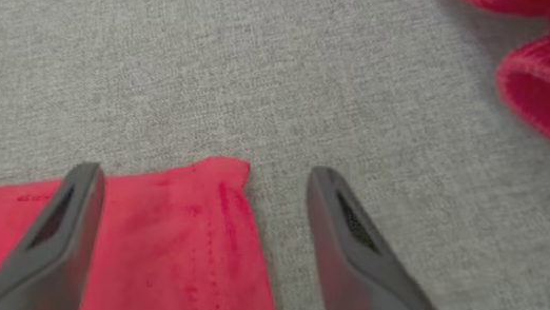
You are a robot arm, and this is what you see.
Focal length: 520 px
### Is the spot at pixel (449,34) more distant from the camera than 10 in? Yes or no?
No.

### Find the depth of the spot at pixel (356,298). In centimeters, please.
It's 8.3 cm away.

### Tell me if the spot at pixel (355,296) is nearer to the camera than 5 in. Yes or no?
Yes.

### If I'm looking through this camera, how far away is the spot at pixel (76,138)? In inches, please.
About 6.1 in from the camera.

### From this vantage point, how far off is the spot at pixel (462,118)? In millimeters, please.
The depth is 144 mm.

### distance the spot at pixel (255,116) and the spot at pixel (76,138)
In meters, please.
Roughly 0.056 m in a straight line.

